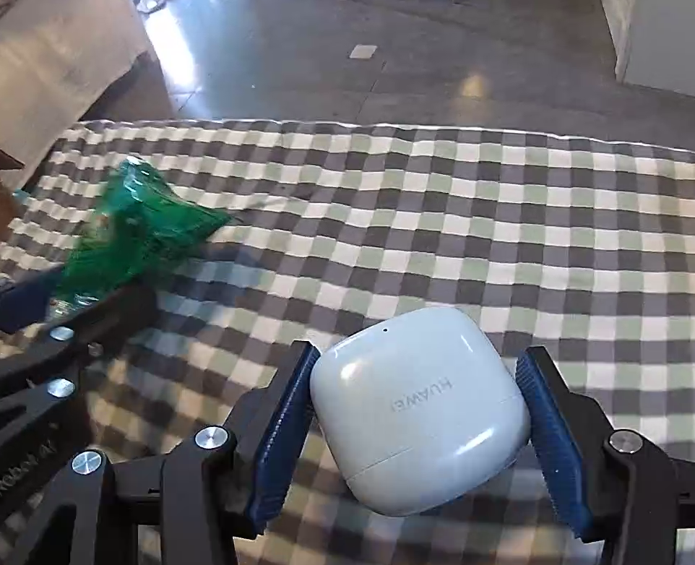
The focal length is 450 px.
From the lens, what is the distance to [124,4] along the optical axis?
48.74 inches

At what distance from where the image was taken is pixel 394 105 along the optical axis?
3.426 ft

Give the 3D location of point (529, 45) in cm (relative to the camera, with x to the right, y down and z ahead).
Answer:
(52.0, -69.6, 109.6)

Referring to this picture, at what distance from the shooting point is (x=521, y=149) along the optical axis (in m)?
0.179

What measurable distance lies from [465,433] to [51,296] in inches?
6.46

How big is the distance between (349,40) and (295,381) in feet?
4.603

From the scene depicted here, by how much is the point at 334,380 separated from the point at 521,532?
75 mm

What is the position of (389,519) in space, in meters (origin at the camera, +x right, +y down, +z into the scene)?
(0.010, 0.074, 0.124)

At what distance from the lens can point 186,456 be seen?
77 mm

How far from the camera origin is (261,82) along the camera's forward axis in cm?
123.7

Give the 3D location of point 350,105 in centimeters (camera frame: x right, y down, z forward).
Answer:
(0.0, -44.7, 107.6)

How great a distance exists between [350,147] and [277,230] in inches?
2.07

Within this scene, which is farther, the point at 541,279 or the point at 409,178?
the point at 409,178

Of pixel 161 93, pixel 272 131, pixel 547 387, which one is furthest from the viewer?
pixel 161 93

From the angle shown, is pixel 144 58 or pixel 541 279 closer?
pixel 541 279

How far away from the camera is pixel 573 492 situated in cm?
6.7

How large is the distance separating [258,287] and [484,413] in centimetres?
11.0

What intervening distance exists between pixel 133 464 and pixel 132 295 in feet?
0.287

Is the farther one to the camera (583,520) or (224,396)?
(224,396)

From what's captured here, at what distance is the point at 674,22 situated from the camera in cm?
72.2

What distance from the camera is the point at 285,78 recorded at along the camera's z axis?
121.8cm

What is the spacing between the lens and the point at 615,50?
102.3cm

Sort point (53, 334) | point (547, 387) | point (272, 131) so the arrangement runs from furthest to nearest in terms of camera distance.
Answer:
point (272, 131)
point (53, 334)
point (547, 387)
